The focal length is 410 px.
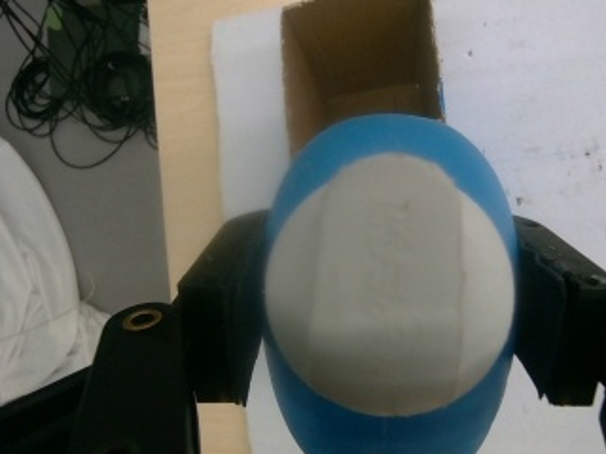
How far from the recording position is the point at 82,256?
129.8 cm

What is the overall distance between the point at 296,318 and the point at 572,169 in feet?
1.298

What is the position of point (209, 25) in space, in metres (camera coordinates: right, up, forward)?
(-0.108, 0.236, 0.491)

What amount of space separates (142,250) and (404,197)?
1271 mm

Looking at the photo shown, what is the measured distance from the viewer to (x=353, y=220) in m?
0.072

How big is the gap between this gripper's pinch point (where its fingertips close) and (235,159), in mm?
372

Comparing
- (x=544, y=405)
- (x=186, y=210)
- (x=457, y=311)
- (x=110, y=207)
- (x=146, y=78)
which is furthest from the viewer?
(x=110, y=207)

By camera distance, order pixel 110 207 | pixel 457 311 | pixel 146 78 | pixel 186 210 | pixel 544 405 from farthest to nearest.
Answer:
pixel 110 207 → pixel 146 78 → pixel 186 210 → pixel 544 405 → pixel 457 311

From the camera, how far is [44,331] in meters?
1.226

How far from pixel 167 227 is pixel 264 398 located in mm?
222

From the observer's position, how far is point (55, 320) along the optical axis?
1.223 m

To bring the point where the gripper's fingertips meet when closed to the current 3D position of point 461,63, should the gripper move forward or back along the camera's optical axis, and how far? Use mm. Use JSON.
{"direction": "forward", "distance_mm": 286}

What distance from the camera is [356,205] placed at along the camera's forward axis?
73 mm

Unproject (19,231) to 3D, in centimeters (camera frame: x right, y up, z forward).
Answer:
(-82.8, -1.4, 128.1)

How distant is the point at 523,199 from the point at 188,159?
36.6 cm

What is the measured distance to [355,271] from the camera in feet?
0.231

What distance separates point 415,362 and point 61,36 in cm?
153.0

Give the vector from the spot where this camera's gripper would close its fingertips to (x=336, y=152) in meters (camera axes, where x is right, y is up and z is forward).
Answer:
(-0.013, 0.023, -0.028)

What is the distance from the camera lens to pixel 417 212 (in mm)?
71

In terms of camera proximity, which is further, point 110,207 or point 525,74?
point 110,207

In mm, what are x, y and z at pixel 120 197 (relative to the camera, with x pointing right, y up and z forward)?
(-541, 88, 1278)

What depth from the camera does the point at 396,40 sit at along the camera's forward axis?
322 millimetres

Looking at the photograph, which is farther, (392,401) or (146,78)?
(146,78)

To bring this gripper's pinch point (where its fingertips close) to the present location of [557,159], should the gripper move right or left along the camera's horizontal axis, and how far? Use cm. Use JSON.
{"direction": "right", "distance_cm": 22.2}

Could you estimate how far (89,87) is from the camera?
1249mm

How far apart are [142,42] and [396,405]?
1330 millimetres

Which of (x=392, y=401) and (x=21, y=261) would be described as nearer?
(x=392, y=401)
